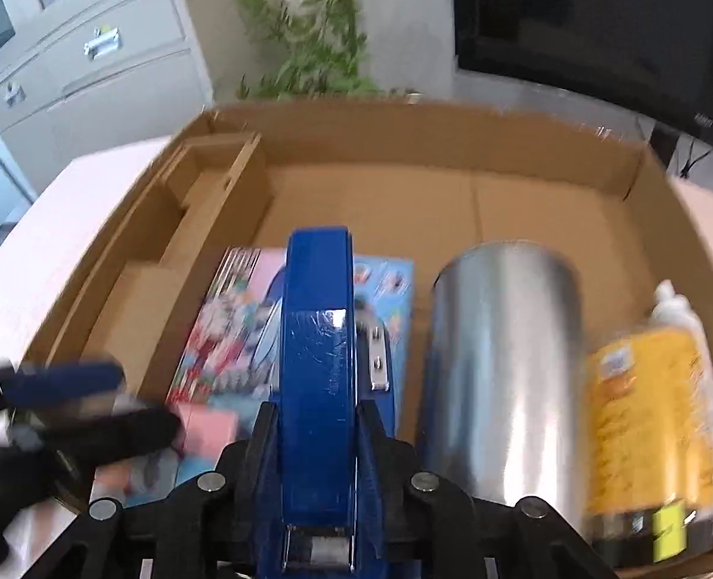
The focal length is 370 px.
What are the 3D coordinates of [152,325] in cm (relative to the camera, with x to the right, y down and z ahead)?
(-13.1, 2.2, 21.1)

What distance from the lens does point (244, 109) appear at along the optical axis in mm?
327

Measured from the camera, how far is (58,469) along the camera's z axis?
7.0 cm

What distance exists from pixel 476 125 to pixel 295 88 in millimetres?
649

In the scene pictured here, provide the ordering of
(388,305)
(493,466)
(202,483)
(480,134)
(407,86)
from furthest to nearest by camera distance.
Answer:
(407,86)
(480,134)
(388,305)
(493,466)
(202,483)

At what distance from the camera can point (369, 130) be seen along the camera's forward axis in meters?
0.32

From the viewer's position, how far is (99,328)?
0.717 feet

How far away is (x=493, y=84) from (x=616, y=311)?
0.78m

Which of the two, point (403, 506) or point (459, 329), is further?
point (459, 329)

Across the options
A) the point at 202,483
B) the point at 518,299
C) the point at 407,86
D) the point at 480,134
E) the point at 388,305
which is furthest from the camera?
the point at 407,86

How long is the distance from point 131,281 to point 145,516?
0.23 metres

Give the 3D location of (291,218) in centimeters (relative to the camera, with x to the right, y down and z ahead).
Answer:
(-5.7, -6.4, 32.2)

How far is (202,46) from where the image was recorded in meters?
0.54

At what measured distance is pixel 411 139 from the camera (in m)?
0.31

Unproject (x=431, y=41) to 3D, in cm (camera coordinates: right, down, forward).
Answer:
(20.4, -62.0, 75.8)

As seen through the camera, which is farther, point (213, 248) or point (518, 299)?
point (213, 248)

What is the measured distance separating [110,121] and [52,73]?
237 mm

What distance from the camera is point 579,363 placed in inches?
5.21

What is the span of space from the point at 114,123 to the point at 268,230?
27.48 inches

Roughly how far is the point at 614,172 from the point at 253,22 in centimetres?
79.7

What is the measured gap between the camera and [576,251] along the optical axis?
26.9 cm

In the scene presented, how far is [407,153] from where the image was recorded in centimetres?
32.6

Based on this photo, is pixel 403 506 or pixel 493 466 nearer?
pixel 403 506
